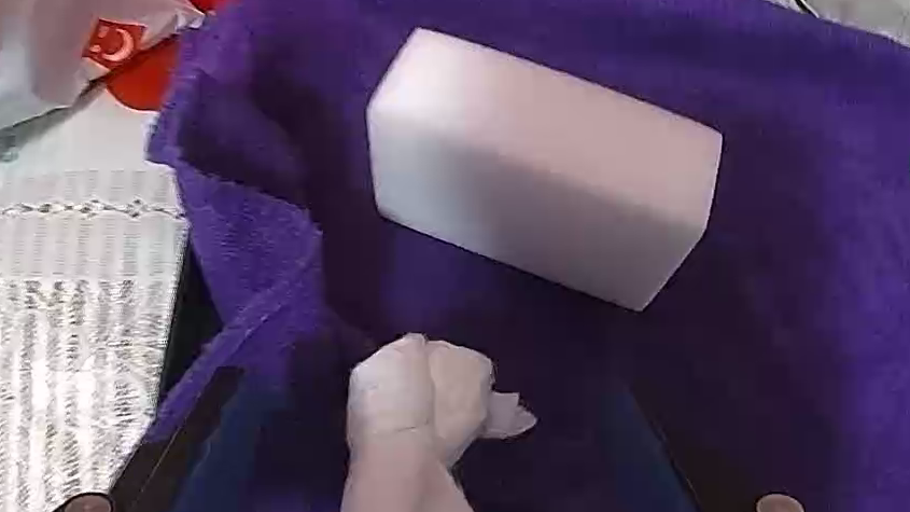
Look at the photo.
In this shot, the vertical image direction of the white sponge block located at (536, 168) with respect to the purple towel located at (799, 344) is up.
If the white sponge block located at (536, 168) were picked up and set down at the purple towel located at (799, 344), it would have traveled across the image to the right.
